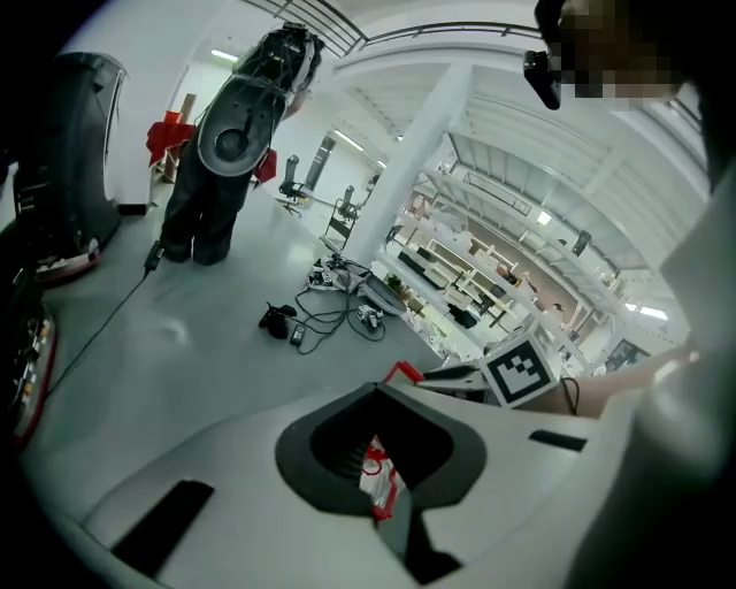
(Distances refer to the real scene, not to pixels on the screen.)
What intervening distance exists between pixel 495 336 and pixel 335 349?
55.12 inches

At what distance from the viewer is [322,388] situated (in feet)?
2.182

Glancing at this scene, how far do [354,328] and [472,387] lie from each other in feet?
3.000

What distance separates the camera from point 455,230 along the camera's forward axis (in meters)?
1.298

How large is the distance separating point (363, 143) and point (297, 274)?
5.962m

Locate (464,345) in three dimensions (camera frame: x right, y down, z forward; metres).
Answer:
(1.137, 0.601, 1.959)

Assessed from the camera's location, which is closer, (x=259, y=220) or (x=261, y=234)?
(x=261, y=234)

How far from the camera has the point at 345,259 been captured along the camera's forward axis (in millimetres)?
1528

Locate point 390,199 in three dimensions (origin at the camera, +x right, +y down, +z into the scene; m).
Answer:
(0.154, -0.812, 1.329)

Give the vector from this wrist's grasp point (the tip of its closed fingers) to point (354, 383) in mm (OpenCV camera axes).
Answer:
(-87, 351, 648)

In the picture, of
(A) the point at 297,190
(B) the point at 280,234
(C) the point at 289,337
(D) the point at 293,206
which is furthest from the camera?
(D) the point at 293,206

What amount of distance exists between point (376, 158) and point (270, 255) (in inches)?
239.84

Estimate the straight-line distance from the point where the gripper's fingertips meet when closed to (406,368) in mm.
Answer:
194

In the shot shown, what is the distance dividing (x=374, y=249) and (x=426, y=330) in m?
0.954

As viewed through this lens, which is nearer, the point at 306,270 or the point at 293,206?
the point at 306,270

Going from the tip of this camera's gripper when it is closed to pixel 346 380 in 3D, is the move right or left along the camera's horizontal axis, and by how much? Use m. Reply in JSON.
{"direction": "left", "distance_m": 0.124}

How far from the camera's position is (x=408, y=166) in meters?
1.189

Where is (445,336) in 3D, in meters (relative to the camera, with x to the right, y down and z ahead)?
(0.819, 0.438, 1.821)

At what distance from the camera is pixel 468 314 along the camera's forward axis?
133.1 cm

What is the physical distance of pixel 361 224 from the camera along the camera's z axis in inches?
59.74

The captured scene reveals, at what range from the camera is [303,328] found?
832mm

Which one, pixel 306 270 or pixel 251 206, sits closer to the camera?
pixel 306 270

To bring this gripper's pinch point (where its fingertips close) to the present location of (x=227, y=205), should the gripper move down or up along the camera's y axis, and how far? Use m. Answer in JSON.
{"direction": "up", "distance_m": 0.535}

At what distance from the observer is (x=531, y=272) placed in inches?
172.84

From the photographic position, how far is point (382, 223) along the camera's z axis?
1.455 meters

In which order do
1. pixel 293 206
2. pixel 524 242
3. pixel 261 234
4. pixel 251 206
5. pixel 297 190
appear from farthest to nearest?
1. pixel 293 206
2. pixel 297 190
3. pixel 251 206
4. pixel 261 234
5. pixel 524 242

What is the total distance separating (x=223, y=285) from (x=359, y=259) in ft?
3.634
